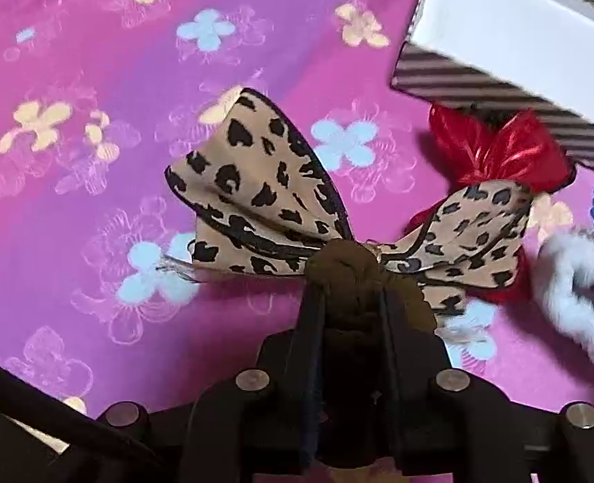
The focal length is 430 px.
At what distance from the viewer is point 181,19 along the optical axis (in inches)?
9.92

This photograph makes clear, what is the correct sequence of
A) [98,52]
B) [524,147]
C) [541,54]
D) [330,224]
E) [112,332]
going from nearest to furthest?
[330,224] → [112,332] → [524,147] → [98,52] → [541,54]

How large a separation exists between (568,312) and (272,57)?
0.703 feet

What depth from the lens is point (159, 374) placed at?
16.5 cm

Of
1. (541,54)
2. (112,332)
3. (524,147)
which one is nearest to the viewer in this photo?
(112,332)

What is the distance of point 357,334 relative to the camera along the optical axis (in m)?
0.11

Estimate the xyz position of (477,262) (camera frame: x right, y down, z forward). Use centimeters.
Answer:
(7.0, 0.9, 15.5)

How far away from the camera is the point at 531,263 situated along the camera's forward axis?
19.6cm

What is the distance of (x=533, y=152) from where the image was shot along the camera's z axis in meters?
0.20

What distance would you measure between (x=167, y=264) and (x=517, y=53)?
28.4 cm

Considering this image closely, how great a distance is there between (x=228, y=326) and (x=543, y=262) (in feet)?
0.45

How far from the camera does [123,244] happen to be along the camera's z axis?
0.19 m

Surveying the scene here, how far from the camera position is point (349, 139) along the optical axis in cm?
22.1

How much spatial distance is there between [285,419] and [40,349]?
143 mm

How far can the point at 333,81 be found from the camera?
23.7 cm

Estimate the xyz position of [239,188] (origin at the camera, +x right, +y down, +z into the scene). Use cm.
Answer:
(-2.0, -1.8, 14.3)

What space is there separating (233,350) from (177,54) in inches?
7.06

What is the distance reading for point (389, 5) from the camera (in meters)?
0.28

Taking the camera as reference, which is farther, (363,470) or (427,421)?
(363,470)

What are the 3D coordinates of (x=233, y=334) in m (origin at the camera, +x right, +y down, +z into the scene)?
(-0.027, 0.039, 0.174)

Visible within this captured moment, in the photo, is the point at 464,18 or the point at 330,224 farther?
the point at 464,18

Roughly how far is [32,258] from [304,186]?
13.9 cm
